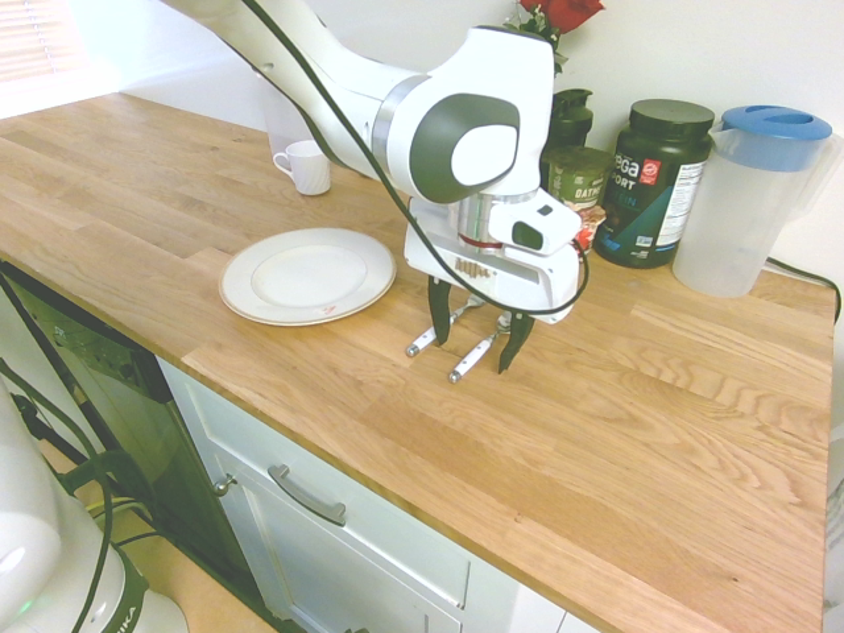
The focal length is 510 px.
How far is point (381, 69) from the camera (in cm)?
42.8
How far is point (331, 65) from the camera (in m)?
0.42
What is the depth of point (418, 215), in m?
0.56
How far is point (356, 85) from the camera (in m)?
0.42
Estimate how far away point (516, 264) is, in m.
0.51
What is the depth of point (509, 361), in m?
0.58
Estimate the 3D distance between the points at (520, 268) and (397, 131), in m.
0.20
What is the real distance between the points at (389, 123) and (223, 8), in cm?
14.6
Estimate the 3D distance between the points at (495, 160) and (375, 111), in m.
0.10
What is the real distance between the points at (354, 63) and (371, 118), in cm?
6.5
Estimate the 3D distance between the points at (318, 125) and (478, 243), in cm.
18.4
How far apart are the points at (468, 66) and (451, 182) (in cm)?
9.1
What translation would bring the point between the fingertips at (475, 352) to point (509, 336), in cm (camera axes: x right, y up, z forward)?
3.1, 2.2, -6.0
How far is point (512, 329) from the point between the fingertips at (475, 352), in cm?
8.1
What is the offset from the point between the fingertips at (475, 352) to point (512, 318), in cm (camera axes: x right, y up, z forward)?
3.2, 4.2, -7.4
